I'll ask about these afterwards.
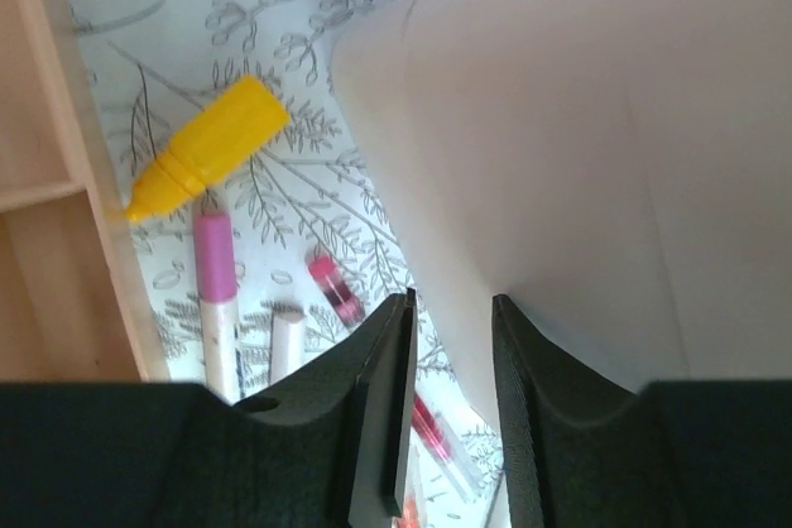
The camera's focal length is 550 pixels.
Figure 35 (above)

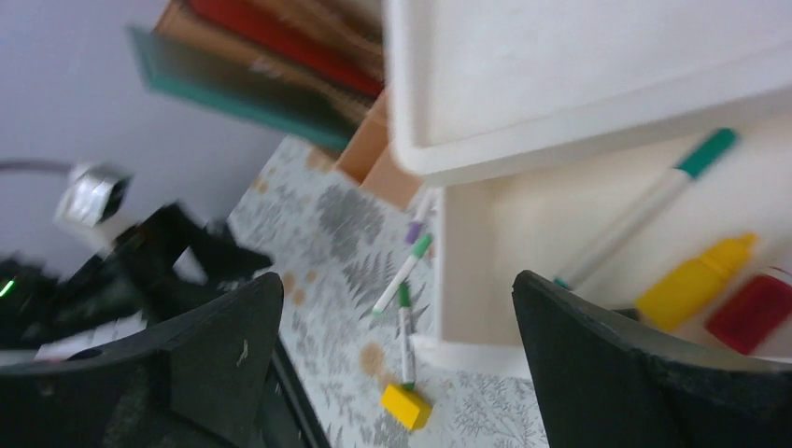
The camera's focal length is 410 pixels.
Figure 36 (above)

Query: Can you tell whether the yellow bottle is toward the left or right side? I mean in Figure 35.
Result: left
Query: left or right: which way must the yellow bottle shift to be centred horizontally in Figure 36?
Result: left
